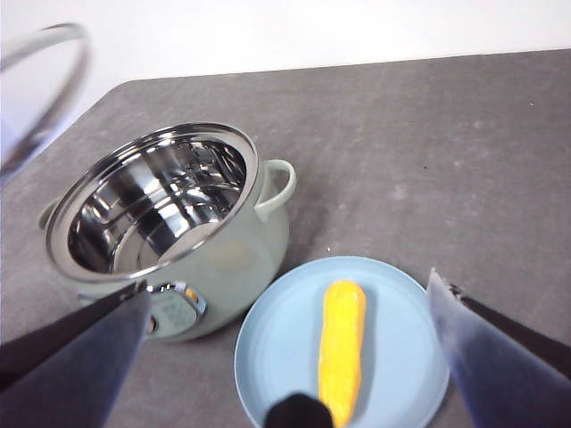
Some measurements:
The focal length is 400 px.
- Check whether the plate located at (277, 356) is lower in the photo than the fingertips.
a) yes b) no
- a
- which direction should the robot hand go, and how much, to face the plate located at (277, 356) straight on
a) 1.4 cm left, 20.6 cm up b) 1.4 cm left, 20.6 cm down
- b
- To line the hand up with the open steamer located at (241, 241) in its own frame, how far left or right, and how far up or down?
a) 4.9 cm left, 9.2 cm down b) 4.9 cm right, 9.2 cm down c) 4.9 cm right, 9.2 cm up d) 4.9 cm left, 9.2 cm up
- a
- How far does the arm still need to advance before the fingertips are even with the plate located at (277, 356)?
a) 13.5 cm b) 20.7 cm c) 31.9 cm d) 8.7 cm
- b
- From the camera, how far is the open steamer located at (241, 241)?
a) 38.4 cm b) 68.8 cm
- a
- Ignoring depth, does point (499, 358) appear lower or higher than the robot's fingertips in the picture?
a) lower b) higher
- a
